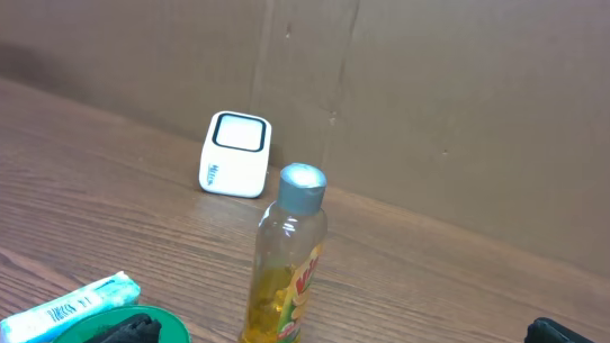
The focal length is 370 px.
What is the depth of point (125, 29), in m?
0.638
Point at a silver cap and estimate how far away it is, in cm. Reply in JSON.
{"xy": [303, 180], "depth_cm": 23.4}
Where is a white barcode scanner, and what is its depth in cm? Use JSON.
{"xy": [235, 150], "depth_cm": 51.1}
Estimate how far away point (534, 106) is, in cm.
53.8
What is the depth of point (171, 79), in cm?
65.2
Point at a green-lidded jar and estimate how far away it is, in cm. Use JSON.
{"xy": [176, 342], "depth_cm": 19.5}
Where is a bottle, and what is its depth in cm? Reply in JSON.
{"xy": [293, 224], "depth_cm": 23.9}
